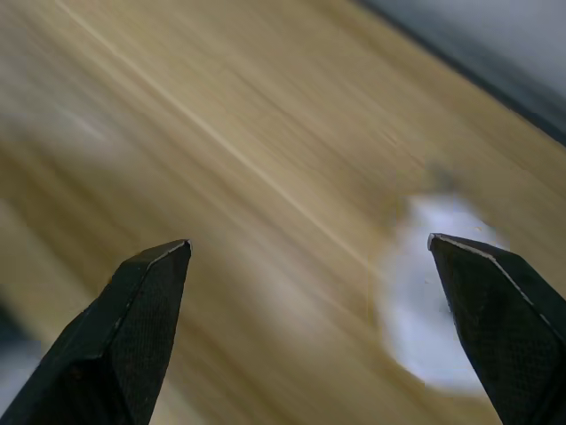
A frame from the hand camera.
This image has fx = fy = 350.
- From the camera, how far is the point at (27, 34)? Round it. Reply in plain English.
- Judging by eye, the point at (27, 34) is 24 centimetres from the camera.
- Checking: how far is the point at (160, 114) from the point at (267, 152)? Round it. Reply in plain English.
- The point at (160, 114) and the point at (267, 152) are 8 centimetres apart.
- what is distance of the point at (314, 332) to the camera
Round it. Reply in plain English.
- The estimated depth of the point at (314, 332) from the camera is 19 centimetres.
